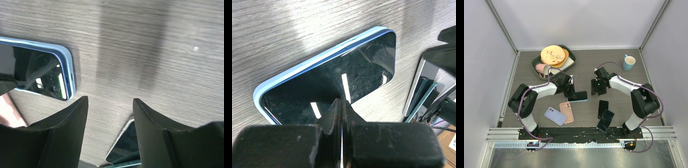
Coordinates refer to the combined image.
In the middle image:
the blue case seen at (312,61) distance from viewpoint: 0.12m
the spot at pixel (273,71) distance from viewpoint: 0.11m
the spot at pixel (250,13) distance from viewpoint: 0.09m
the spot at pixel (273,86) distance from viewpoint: 0.11m
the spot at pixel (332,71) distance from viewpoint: 0.13m
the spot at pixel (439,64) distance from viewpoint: 0.15m
